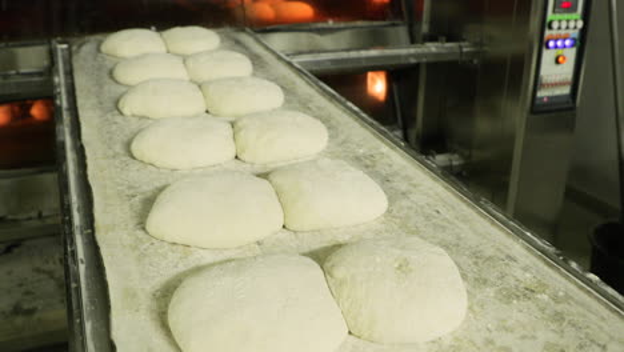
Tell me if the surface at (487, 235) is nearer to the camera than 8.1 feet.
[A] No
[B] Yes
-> [B] Yes
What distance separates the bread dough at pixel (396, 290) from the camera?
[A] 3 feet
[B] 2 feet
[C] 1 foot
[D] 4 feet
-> [D] 4 feet
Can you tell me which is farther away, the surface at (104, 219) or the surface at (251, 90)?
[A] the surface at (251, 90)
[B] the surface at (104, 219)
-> [A] the surface at (251, 90)
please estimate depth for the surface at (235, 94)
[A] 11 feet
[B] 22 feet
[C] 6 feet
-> [C] 6 feet
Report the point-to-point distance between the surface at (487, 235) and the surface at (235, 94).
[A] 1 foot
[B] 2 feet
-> [B] 2 feet
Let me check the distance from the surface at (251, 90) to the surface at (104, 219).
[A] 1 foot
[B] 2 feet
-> [B] 2 feet
